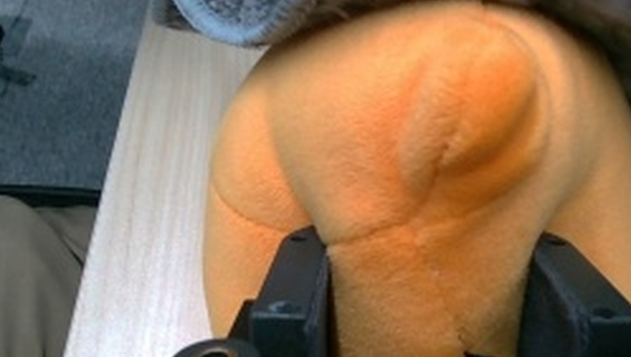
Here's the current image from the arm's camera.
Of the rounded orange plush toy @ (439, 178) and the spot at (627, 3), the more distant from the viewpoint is the spot at (627, 3).
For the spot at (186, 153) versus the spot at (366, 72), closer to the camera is the spot at (366, 72).
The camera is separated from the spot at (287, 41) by 10.2 centimeters.
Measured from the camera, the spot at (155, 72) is 28.1 centimeters away.
